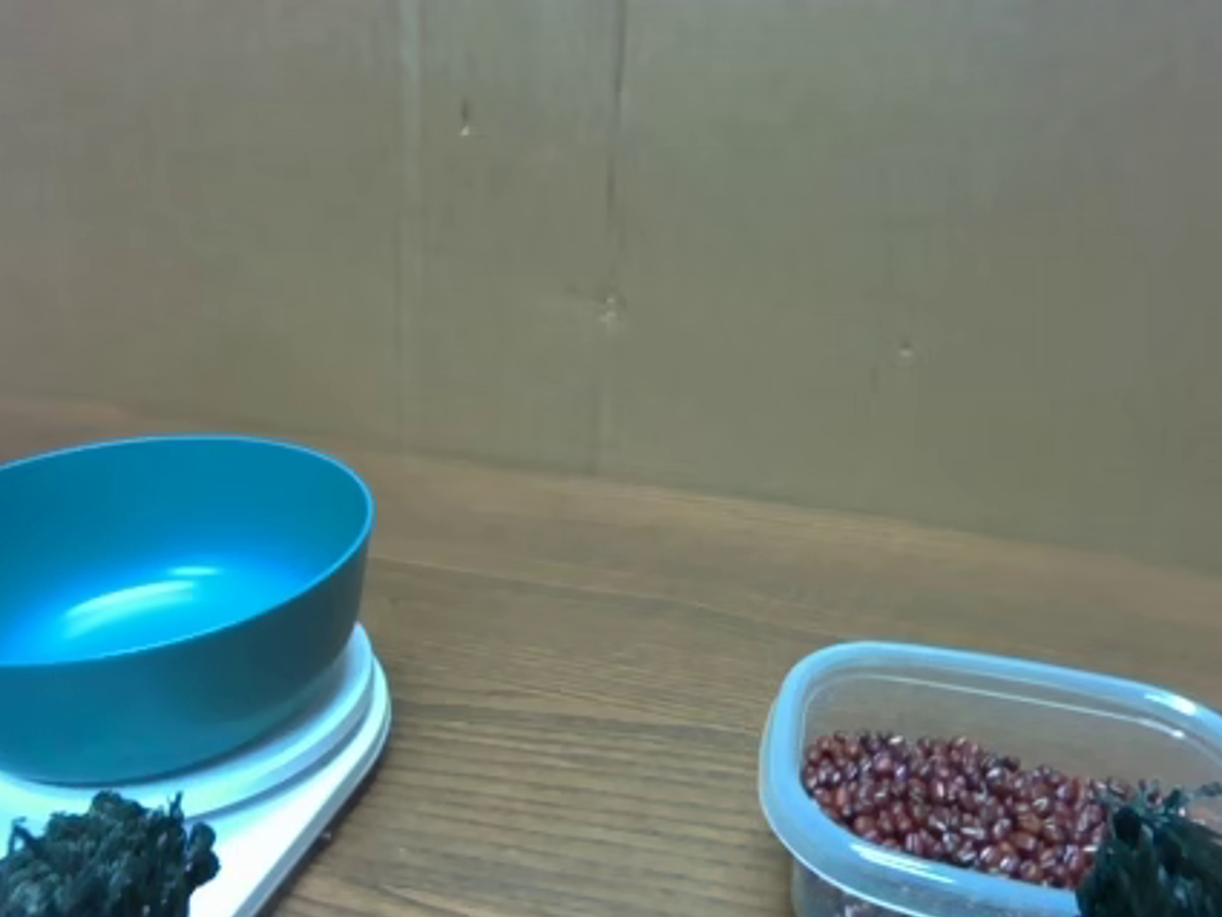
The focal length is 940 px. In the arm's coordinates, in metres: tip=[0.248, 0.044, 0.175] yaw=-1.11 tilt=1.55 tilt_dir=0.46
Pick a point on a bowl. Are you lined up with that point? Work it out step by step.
Bowl: pixel (93, 605)
Spot straight below the gripper: below the picture
Gap right in the picture: about -0.219 m
Gap up in the picture: about 0.258 m
Picture right, in the arm's axes = (cos(yaw), sin(yaw)) = (cos(-1.11), sin(-1.11)) = (0.445, -0.896)
Picture up, in the arm's axes = (-sin(yaw), cos(yaw)) = (0.896, 0.445)
Move = gap right * picture right + gap up * picture up = -0.219 * (0.445, -0.896) + 0.258 * (0.896, 0.445) = (0.134, 0.311) m
Target = tip + move = (0.248, 0.044) + (0.134, 0.311) = (0.382, 0.355) m
Distance to move = sqrt(0.134^2 + 0.311^2) = 0.339 m
Lined up (within 0.02 m)? 0.339 >= 0.02, so no
